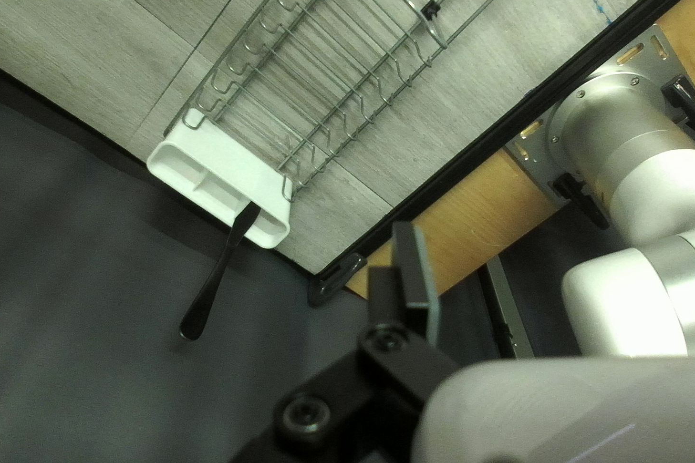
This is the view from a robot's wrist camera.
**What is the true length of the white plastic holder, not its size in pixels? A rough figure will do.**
15 cm

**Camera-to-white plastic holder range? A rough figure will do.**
51 cm

